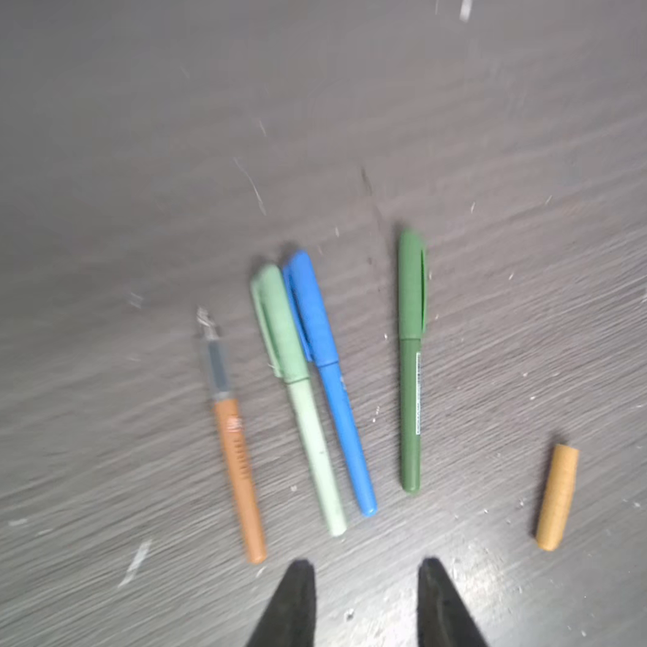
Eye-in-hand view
- What left-right and up-down translation of the end effector aligns it with the pale green pen at (271, 299), leaving depth alone (centimeters)? Reply in plain English.
- In the wrist camera view, aligning the jaws with the pale green pen at (271, 299) takes a move of 4.5 cm to the left and 1.3 cm up.
- Q: lateral offset of the orange-brown pen at (230, 424) from the end effector's fingertips. Report lengths in centimeters. Reply in plain English.
- With respect to the gripper tips, the lateral displacement of the orange-brown pen at (230, 424) is 6.5 cm to the left.
- how far do the fingers have to go forward to get to the orange-brown pen at (230, 424)
Report lengths in centimeters. Reply in plain English.
- The forward offset of the orange-brown pen at (230, 424) from the gripper's fingertips along the gripper's pointing direction is 11.1 cm.
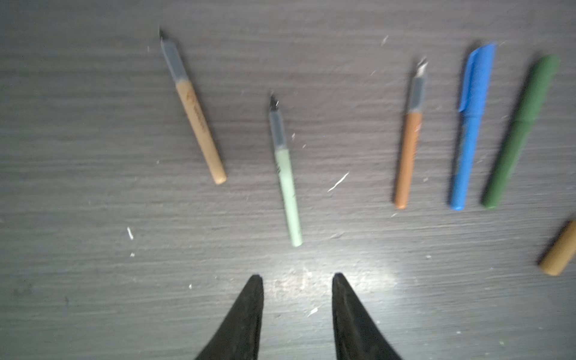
- What left-right and up-down translation of the end effector aligns it with the blue pen at (481, 59), leaving depth alone (centimeters)? Reply in plain English.
- In the wrist camera view, aligning the jaws with the blue pen at (481, 59) takes a move of 16.4 cm to the right and 9.1 cm up.
- Q: lateral offset of the pale green pen at (277, 124) from the end effector's fingertips. Report lengths in centimeters. Reply in plain English.
- With respect to the gripper tips, the lateral displacement of the pale green pen at (277, 124) is 1.3 cm to the left.
- how far do the fingers have to go forward to get to the blue pen at (481, 59)
Report lengths in centimeters. Reply in plain English.
- The forward offset of the blue pen at (481, 59) from the gripper's fingertips along the gripper's pointing direction is 13.3 cm.
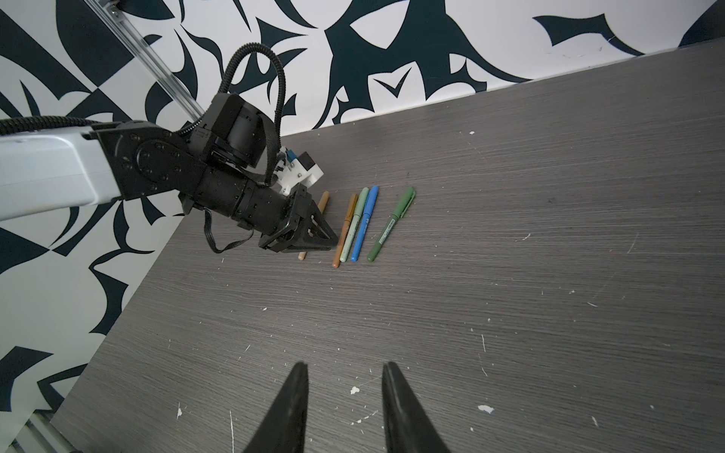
- Q: lateral offset of the tan pen at (353, 199) from the end effector's fingertips. Report lengths in centimeters. Reply in plain English.
- With respect to the gripper tips, the lateral displacement of the tan pen at (353, 199) is 1.8 cm to the right.
- how far do the fingers have to go forward to get to the tan pen at (353, 199)
Report lengths in centimeters. Reply in plain English.
- The forward offset of the tan pen at (353, 199) from the gripper's fingertips along the gripper's pointing direction is 37.1 cm.
